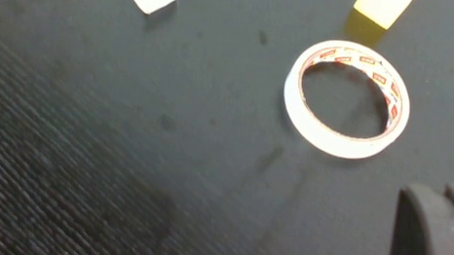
For the tape roll near [348, 53], the width is 9.3 centimeters.
In this image, the depth of the tape roll near [348, 53] is roughly 47.9 centimeters.
